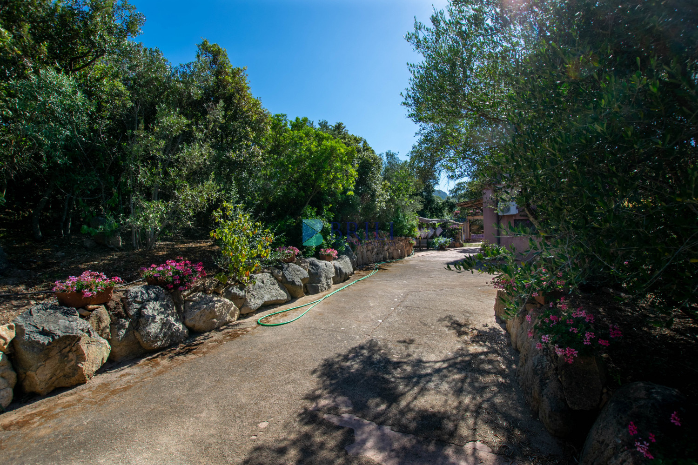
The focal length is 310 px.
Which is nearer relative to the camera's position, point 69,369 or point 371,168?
point 69,369

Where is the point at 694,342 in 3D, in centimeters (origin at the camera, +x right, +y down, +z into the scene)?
(340, 108, 301)

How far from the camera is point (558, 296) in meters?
3.88

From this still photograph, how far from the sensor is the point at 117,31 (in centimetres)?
675

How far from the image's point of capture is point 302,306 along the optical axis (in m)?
7.05

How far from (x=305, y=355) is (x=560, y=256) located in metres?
3.57

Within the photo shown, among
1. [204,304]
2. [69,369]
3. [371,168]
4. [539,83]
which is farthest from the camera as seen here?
[371,168]

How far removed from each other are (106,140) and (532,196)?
7.83 m

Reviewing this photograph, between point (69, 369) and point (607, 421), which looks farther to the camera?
point (69, 369)

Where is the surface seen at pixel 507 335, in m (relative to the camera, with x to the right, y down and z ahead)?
(2.65, 1.72, 5.09)

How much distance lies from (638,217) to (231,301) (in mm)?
6064

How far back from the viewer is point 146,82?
6.51 meters

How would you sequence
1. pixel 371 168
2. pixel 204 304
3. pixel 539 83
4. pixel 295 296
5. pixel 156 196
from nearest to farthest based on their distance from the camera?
1. pixel 539 83
2. pixel 204 304
3. pixel 156 196
4. pixel 295 296
5. pixel 371 168

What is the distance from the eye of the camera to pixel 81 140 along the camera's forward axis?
5.93 metres

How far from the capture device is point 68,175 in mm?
5875

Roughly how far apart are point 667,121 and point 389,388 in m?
3.52

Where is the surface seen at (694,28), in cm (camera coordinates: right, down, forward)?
(277, -164, 245)

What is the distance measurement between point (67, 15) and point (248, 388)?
25.8ft

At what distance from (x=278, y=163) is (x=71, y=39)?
16.7 feet

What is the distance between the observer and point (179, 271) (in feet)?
17.0

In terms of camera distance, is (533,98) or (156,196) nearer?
(533,98)

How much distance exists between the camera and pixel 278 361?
4379mm

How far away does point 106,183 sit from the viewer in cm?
618
